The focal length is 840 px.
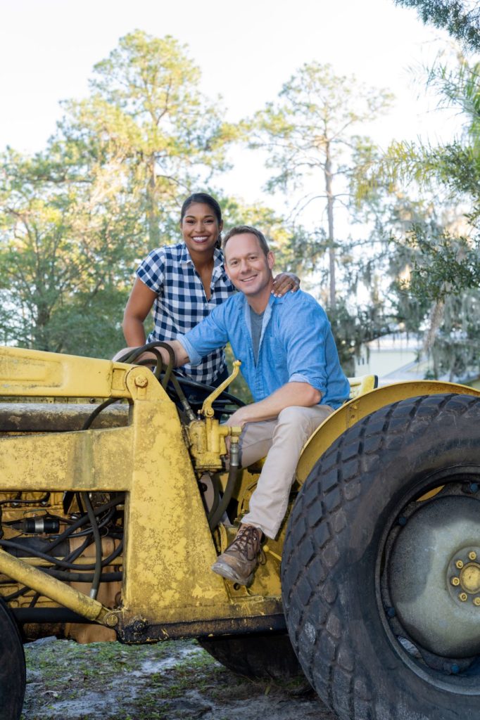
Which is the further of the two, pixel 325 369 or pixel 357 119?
pixel 357 119

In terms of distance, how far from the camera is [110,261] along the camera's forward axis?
21422 mm

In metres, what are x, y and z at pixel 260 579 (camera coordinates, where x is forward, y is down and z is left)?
(3.05, 0.80, -0.08)

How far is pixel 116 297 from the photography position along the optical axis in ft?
69.0

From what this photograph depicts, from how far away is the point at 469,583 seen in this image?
9.27 ft

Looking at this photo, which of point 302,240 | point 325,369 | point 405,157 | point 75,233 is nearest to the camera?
point 325,369

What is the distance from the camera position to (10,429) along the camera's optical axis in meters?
3.07

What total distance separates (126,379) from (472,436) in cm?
119

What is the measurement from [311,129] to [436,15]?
1515 cm

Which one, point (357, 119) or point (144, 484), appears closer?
point (144, 484)

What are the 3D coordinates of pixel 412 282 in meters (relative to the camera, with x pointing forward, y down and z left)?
(15.64, -1.44, -3.20)

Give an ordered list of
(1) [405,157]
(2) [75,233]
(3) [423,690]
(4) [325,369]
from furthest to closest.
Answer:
(2) [75,233] > (1) [405,157] > (4) [325,369] > (3) [423,690]

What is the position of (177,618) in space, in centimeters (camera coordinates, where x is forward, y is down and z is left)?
(278, 85, 21)

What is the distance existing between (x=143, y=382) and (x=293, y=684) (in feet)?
6.06

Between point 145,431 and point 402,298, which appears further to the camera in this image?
point 402,298

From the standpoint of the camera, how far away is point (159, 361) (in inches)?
126

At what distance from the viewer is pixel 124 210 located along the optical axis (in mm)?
23391

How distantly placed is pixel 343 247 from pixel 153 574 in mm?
24439

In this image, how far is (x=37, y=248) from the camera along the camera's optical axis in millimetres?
19672

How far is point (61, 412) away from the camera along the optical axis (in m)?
3.19

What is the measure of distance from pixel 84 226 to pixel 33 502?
2089 centimetres

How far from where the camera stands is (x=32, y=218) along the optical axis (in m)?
26.6

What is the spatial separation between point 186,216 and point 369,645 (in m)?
2.75
